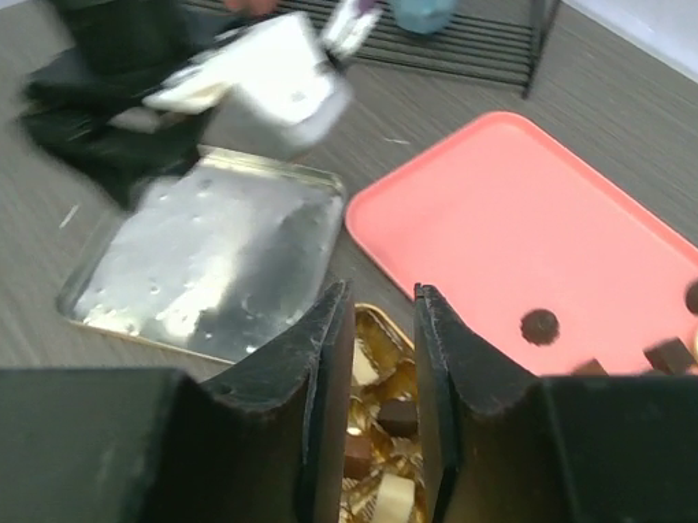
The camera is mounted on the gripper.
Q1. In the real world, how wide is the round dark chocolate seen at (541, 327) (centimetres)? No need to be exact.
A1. 3cm

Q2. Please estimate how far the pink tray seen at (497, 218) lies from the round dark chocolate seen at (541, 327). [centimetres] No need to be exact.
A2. 11cm

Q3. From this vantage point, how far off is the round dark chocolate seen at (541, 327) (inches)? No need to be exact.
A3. 16in

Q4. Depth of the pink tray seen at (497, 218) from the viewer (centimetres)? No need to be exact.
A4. 47cm

